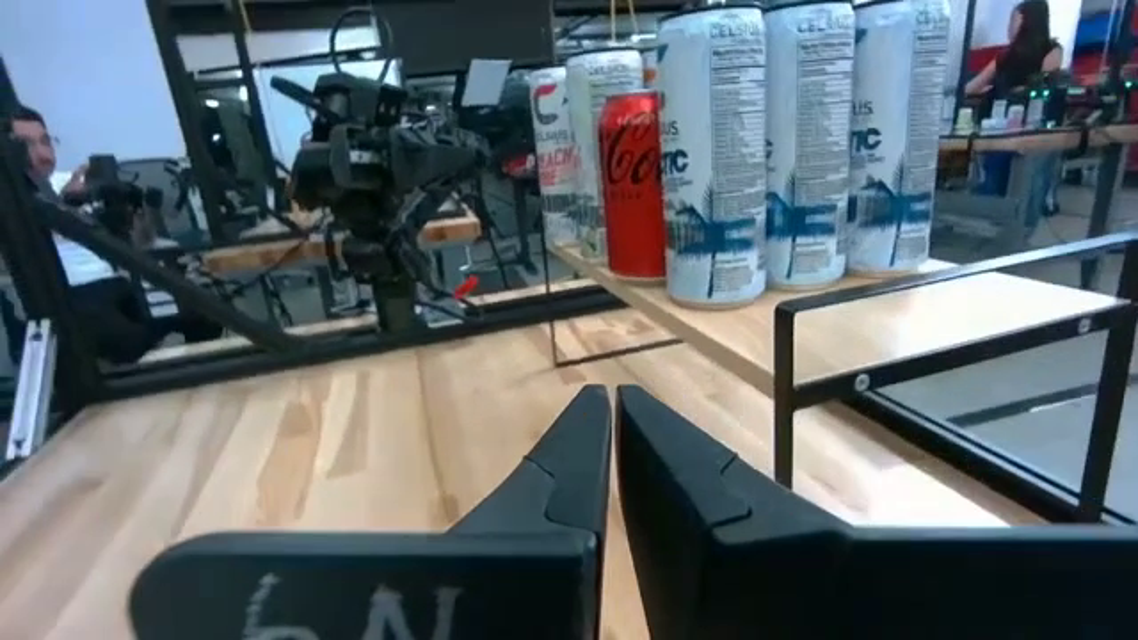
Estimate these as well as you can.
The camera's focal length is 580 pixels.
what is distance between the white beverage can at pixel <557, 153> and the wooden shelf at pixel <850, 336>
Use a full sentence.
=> The white beverage can at pixel <557, 153> and the wooden shelf at pixel <850, 336> are 315 millimetres apart.
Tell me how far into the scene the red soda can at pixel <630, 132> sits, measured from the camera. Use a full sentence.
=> Measured from the camera, the red soda can at pixel <630, 132> is 349 millimetres away.
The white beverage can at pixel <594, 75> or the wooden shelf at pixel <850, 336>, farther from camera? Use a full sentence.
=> Of the white beverage can at pixel <594, 75> and the wooden shelf at pixel <850, 336>, the more distant from the viewpoint is the white beverage can.
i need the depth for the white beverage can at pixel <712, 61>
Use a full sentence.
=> In camera coordinates, the white beverage can at pixel <712, 61> has a depth of 281 millimetres.
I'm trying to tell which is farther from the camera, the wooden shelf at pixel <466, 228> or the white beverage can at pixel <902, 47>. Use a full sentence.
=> Of the two, the wooden shelf at pixel <466, 228> and the white beverage can at pixel <902, 47>, the farther is the wooden shelf.
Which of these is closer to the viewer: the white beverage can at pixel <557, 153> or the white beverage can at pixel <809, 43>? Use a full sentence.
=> Between the white beverage can at pixel <557, 153> and the white beverage can at pixel <809, 43>, the one more in the foreground is the white beverage can at pixel <809, 43>.
